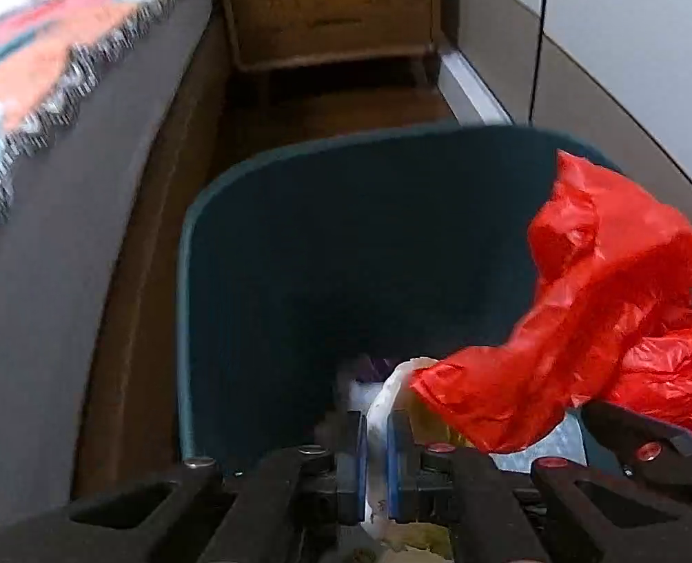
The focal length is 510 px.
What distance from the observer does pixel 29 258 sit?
1.015 feet

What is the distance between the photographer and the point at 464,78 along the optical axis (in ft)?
3.482

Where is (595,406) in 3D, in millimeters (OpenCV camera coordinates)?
(76, 38, 145)

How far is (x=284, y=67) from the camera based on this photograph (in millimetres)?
1189

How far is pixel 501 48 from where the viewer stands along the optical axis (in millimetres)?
853

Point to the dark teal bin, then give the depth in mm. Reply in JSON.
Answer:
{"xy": [257, 281], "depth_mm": 287}

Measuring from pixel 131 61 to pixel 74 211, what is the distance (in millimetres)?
226

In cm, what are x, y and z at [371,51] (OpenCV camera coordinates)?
(5.2, -51.8, 109.9)

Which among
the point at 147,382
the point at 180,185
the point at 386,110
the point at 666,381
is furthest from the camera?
the point at 386,110

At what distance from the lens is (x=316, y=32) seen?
3.457 feet

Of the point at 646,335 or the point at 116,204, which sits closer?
the point at 646,335

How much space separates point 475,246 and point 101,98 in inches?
14.37

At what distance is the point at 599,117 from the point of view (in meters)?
0.541

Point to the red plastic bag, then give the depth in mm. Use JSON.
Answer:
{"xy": [608, 310], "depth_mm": 142}

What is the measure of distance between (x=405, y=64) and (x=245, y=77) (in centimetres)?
39.7

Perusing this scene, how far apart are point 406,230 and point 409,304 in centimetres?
6.2

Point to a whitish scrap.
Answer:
(385,391)

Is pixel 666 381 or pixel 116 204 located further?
pixel 116 204

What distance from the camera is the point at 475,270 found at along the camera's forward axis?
33.8cm

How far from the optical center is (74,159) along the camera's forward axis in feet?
1.266
